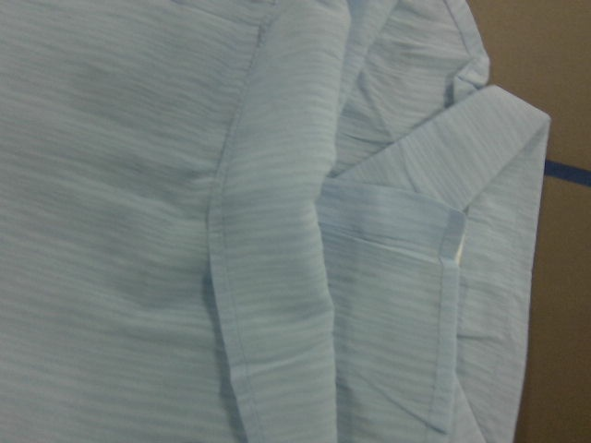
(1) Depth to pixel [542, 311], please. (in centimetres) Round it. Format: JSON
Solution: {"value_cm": 23}
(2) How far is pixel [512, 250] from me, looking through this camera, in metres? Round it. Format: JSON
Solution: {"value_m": 0.23}
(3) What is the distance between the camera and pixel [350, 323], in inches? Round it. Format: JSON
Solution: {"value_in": 8}
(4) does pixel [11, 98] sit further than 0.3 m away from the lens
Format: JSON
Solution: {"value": false}
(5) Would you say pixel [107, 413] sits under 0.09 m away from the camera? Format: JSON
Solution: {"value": false}
